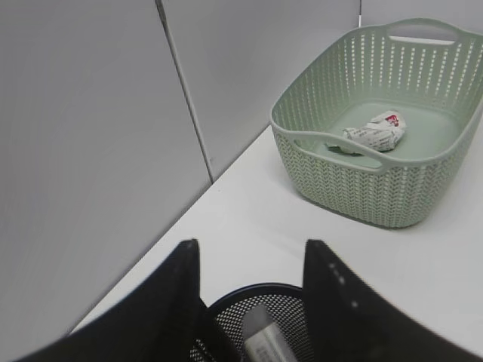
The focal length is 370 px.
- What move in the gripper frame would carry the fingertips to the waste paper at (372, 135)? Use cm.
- Right 13.4 centimetres, down 3.4 centimetres, forward 28.2 centimetres
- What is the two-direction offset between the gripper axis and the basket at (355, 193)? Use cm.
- Right 8.9 centimetres, down 5.4 centimetres
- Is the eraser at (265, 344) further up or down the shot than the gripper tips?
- Down
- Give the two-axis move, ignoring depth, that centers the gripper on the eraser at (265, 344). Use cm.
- Right 0.9 centimetres, down 7.3 centimetres
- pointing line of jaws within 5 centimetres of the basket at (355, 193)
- No
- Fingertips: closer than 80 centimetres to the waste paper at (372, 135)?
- Yes
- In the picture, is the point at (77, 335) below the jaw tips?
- Yes
